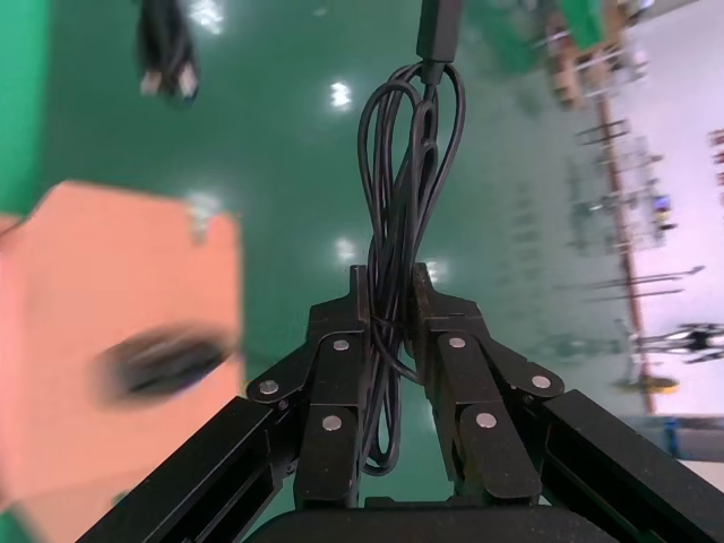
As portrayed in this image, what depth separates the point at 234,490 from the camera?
0.087m

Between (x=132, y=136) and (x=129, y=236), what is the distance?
14.2 cm

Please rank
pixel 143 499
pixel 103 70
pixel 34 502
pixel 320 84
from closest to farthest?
1. pixel 143 499
2. pixel 34 502
3. pixel 103 70
4. pixel 320 84

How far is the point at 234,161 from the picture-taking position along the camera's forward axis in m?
0.650

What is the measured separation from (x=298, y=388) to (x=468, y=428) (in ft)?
0.115

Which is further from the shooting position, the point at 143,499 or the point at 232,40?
the point at 232,40

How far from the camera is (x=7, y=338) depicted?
40.1 cm

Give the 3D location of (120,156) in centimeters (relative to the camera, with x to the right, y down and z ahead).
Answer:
(-26.1, -12.4, 52.9)

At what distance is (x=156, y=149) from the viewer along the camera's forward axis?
0.567 metres

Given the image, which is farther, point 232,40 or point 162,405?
point 232,40

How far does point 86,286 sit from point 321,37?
0.618 metres

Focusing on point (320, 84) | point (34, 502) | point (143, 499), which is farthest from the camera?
point (320, 84)

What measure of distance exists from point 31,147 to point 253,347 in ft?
1.016

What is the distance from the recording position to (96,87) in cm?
52.2

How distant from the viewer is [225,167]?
63.8 cm

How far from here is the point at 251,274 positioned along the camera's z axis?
62.2cm

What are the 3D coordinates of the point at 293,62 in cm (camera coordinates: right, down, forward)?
(-10.9, -33.1, 78.3)

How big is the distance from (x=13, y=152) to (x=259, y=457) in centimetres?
48.9

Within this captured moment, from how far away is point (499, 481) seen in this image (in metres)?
0.075

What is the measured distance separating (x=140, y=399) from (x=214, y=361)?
0.089m

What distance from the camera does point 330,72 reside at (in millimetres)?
856

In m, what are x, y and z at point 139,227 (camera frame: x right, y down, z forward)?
(-0.219, -0.043, 0.483)
